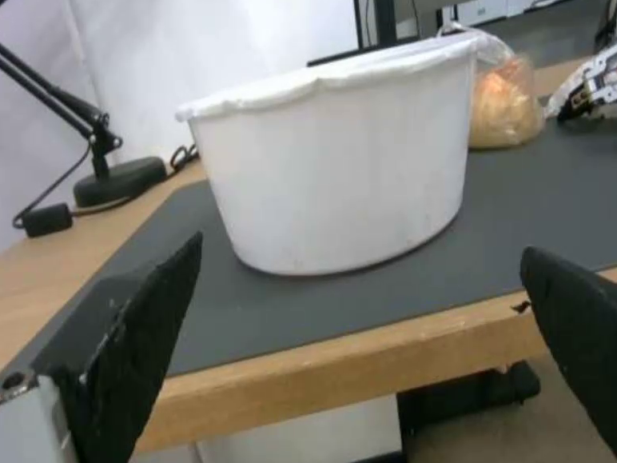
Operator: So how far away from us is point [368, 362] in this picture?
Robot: roughly 19.3 centimeters
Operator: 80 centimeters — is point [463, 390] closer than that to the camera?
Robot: no
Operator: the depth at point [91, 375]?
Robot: roughly 7.4 centimeters
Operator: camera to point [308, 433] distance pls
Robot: roughly 102.5 centimeters
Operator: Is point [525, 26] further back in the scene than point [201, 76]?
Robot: yes
